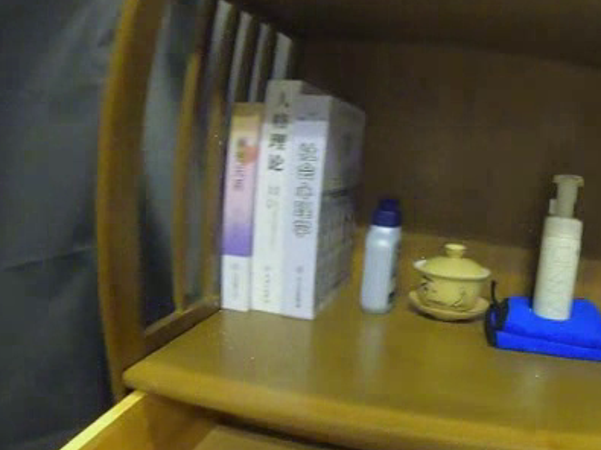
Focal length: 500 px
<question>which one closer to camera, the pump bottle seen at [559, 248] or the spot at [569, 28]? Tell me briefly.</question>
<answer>Closer: the spot at [569, 28]</answer>
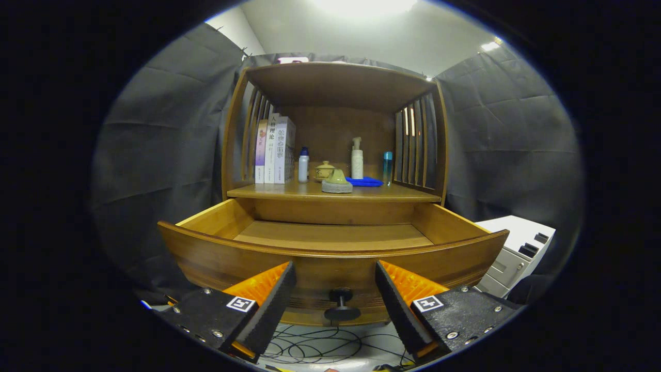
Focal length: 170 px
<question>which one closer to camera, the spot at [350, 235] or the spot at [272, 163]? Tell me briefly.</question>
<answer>Closer: the spot at [350, 235]</answer>
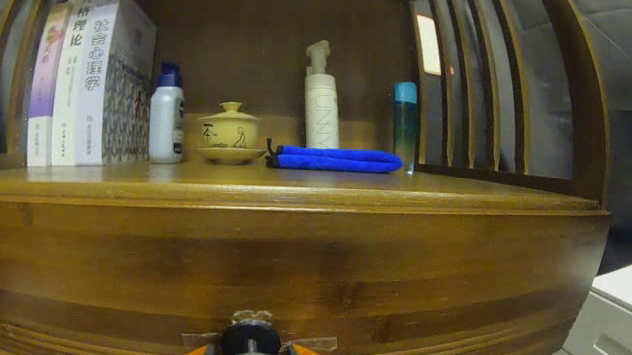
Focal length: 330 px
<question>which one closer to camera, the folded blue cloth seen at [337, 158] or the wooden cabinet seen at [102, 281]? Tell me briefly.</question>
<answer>Closer: the wooden cabinet</answer>
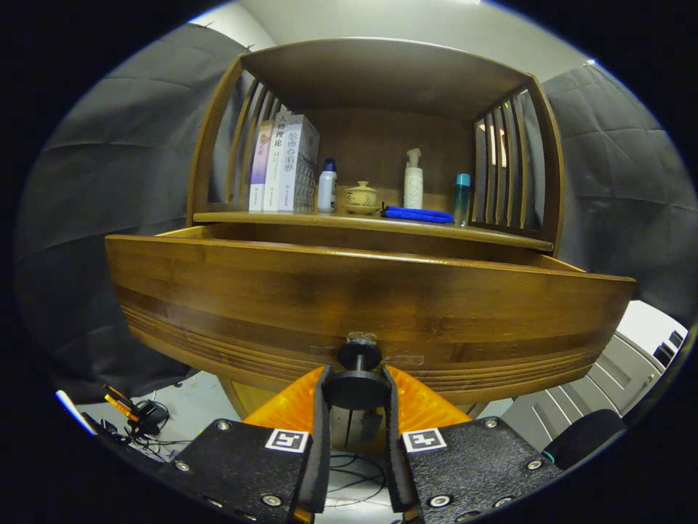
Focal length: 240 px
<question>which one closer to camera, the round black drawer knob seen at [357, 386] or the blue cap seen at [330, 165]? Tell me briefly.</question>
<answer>Closer: the round black drawer knob</answer>
